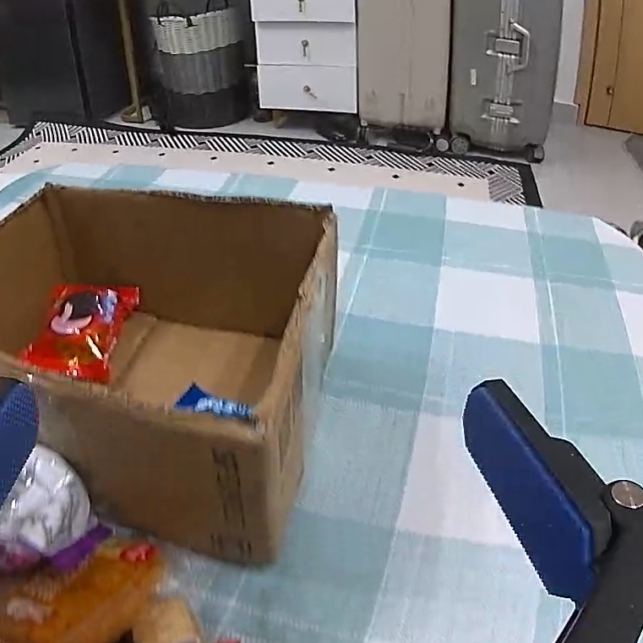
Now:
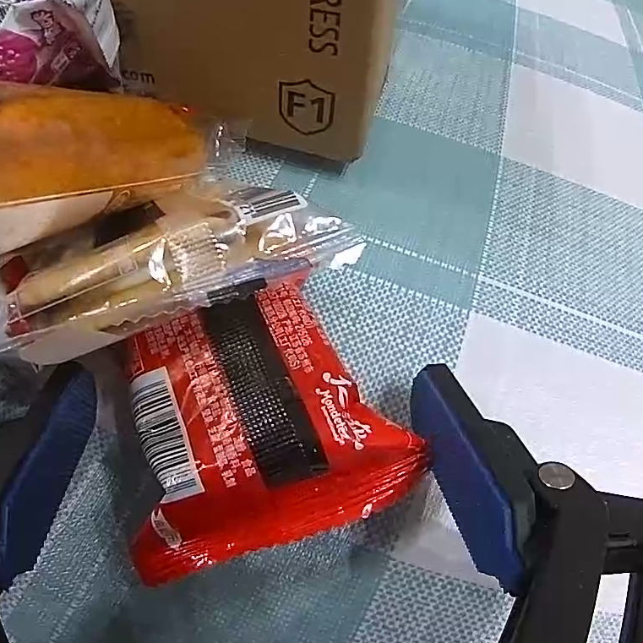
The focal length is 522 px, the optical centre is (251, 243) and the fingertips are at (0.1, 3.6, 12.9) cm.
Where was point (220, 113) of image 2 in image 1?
[169, 536]
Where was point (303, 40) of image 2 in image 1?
[221, 517]
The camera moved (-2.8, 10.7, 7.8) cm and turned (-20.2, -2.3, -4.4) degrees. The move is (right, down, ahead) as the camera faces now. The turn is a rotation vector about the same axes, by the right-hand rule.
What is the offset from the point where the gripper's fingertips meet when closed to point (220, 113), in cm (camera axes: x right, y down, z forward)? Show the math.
In image 1: (169, 536)
Lens distortion: too large to triangulate
Estimated depth ≈ 20.0 cm
Right of the camera = (x - centre x) × depth / focal length = (220 - 251) × 20.0 / 522 = -1.2 cm
Down from the camera = (y - centre y) × depth / focal length = (113 - 243) × 20.0 / 522 = -5.0 cm
From the fingertips = (right, down, depth) - fingertips = (-1.2, -5.0, 20.0) - (0.1, 3.6, 12.9) = (-1.3, -8.6, 7.1) cm
Would the fingertips close on that exact spot? no
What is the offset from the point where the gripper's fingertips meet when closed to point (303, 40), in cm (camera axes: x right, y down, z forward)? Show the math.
In image 1: (221, 517)
Lens distortion: too large to triangulate
Estimated depth ≈ 15.9 cm
Right of the camera ≈ 1.7 cm
Down from the camera ≈ -6.6 cm
From the fingertips = (right, down, depth) - fingertips = (1.7, -6.6, 15.9) - (0.1, 3.6, 12.9) = (1.6, -10.2, 3.0) cm
Would the fingertips close on that exact spot? no
